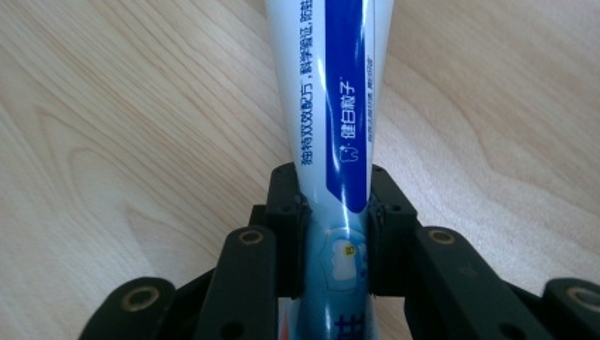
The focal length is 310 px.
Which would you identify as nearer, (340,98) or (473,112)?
(340,98)

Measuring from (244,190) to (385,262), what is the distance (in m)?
0.077

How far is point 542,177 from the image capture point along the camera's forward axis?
12.6 centimetres

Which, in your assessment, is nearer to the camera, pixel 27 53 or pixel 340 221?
pixel 340 221

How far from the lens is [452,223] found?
126 mm

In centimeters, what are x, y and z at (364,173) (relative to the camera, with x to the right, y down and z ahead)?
(1.7, 0.1, 8.1)

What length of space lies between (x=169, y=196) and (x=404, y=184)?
4.10 inches

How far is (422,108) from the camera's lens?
5.33 inches

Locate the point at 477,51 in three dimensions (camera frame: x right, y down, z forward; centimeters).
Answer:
(8.0, -5.3, 13.7)

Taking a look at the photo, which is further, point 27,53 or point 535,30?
point 27,53

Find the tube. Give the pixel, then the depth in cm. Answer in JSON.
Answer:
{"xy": [340, 106], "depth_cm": 7.8}

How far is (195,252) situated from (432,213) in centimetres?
10.2

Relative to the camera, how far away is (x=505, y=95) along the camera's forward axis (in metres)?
0.133

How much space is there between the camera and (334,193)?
3.15 inches

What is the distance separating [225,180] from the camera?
0.454 ft

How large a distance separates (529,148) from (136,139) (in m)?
0.175

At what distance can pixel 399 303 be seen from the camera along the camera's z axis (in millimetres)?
120

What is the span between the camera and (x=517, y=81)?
13.3cm
